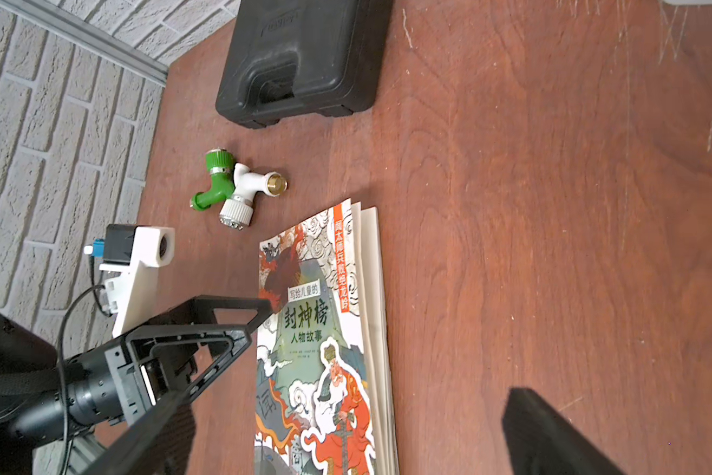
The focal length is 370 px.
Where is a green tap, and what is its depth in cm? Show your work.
Position in the image: (221, 160)
Endpoints: (208, 208), (227, 151)
Apparent span = √((227 − 208)² + (208 − 151)²) = 60 px
True span ≈ 8.5 cm
Distance from the camera = focal length × true span ÷ apparent span = 370 × 8.5 ÷ 60 = 52.4 cm
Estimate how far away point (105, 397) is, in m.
0.275
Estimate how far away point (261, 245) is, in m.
0.467
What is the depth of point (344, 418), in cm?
33.1
